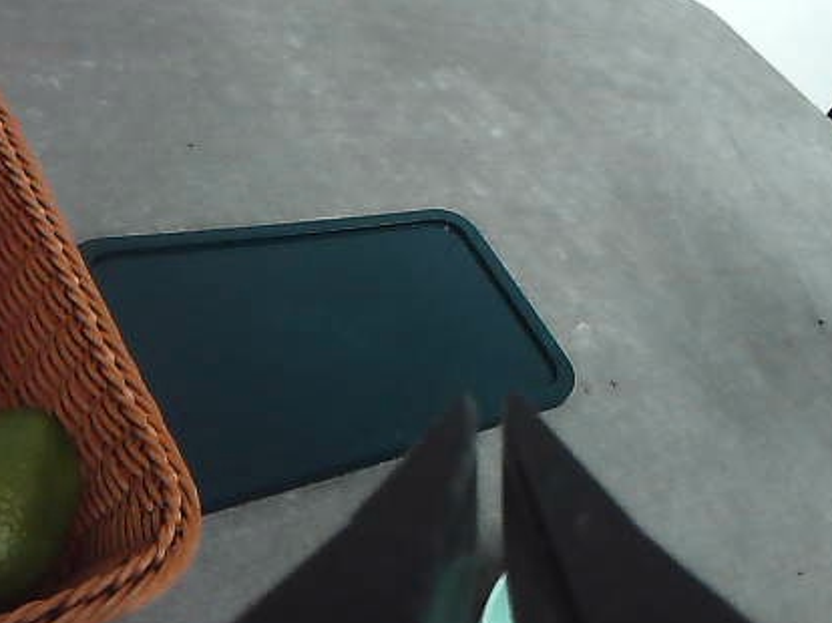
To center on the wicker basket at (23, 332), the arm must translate left.
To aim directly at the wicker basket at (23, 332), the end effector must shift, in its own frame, down.
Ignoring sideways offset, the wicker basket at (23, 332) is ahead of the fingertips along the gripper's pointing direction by 24.8 cm.
